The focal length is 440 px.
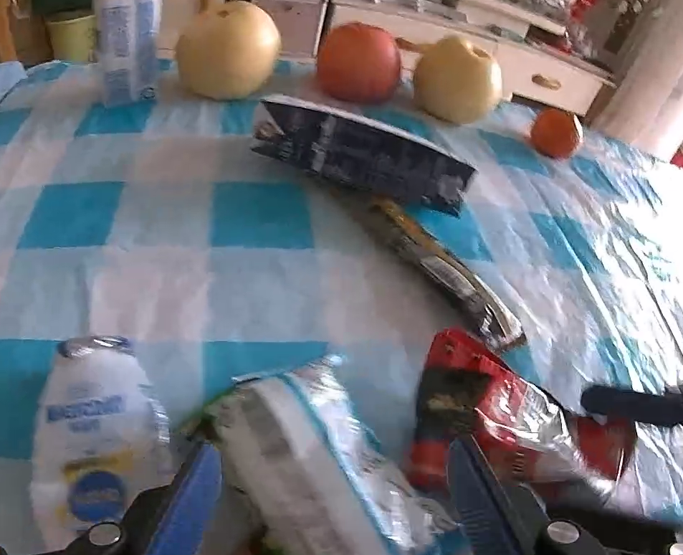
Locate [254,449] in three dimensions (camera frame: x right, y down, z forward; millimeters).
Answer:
(-28, 54, 130)

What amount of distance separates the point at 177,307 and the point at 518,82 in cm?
158.8

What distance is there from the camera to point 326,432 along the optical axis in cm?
13.5

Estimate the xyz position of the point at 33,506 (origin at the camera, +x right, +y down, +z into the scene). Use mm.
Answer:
(-105, 74, 107)

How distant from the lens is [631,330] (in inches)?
10.02

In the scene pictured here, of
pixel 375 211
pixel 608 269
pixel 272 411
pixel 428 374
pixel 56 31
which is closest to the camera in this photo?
pixel 272 411

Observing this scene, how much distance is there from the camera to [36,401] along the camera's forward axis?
0.145 meters

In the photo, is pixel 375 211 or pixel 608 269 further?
pixel 608 269

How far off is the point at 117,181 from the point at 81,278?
7.7cm

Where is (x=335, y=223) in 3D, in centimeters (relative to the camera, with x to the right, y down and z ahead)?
(-0.3, -3.1, 24.9)

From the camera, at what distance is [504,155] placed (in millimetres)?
359

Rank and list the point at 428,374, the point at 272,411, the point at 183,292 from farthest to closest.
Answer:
the point at 183,292 → the point at 428,374 → the point at 272,411

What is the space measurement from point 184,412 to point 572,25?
174.6 centimetres

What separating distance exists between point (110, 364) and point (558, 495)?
0.181m

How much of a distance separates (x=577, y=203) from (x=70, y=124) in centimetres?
41.5

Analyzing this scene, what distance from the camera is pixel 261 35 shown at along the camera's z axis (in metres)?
0.290

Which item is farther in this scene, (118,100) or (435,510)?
(118,100)

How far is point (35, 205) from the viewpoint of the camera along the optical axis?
21.4cm

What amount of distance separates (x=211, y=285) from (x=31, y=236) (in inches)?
4.44

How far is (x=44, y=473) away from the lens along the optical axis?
115 millimetres

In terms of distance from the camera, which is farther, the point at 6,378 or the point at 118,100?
the point at 118,100

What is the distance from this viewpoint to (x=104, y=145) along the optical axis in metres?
0.260

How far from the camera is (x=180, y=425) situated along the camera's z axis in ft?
0.512
